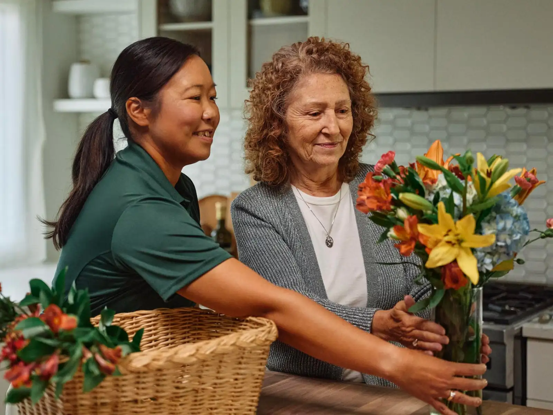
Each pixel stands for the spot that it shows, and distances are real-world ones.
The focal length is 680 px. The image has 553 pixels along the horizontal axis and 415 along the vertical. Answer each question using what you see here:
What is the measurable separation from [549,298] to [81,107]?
8.54 ft

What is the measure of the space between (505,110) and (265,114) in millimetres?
1724

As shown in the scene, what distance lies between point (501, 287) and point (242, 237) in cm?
175

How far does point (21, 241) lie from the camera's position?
379 centimetres

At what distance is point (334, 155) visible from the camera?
67.7 inches

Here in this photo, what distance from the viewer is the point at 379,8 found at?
2.89 metres

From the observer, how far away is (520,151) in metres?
3.10

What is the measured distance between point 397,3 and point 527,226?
2.00 m

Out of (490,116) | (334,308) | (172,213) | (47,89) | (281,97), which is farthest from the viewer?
(47,89)

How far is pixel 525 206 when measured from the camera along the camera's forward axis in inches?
122

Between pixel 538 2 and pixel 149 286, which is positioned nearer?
pixel 149 286

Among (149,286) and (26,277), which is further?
(26,277)

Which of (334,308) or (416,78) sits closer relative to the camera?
(334,308)

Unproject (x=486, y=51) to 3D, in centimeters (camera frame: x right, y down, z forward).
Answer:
(84, -62, 271)

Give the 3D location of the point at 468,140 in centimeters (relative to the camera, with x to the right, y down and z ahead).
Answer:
(90, -31, 319)

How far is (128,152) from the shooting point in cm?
133

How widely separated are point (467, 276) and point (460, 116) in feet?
7.63

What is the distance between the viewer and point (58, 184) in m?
4.08

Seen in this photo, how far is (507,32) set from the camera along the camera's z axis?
8.77 feet

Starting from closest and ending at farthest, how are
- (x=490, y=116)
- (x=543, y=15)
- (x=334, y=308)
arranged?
(x=334, y=308), (x=543, y=15), (x=490, y=116)

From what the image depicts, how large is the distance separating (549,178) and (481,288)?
7.10 ft

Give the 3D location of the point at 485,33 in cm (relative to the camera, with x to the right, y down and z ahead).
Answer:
(83, -70, 271)

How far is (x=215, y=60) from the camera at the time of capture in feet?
10.8
